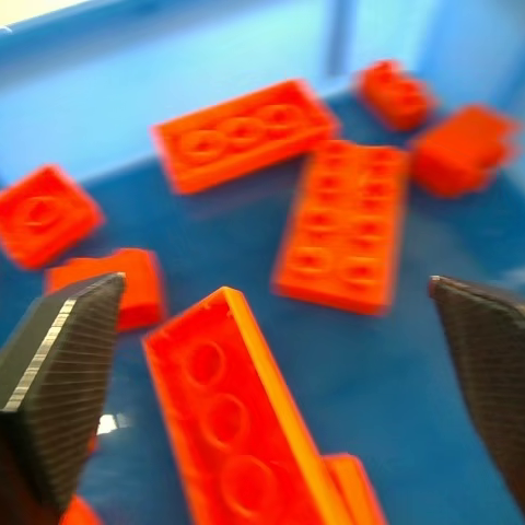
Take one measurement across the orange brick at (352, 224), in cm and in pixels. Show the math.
Real size ≈ 3.7 cm
Edge pixels: (292, 211), (399, 235)
Size in the image = √((399 - 292)² + (235 - 211)²) = 110 px
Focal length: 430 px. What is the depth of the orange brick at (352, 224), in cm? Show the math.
Distance = focal length × real size / size in the image = 430 × 3.7 / 110 = 14.5 cm
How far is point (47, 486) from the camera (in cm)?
6.3
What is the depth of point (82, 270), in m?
0.138
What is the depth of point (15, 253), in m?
0.149
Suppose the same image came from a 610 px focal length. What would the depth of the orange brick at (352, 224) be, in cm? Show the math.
Distance = focal length × real size / size in the image = 610 × 3.7 / 110 = 20.5 cm
